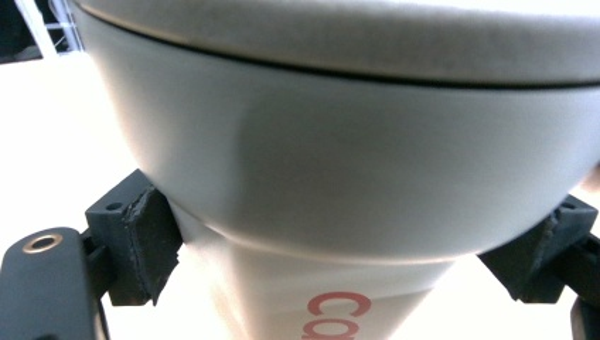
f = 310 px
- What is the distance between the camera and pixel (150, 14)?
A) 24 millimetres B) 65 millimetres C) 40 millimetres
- C
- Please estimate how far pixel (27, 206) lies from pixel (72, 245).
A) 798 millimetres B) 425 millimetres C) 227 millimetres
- C
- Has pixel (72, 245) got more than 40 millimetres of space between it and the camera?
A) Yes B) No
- A
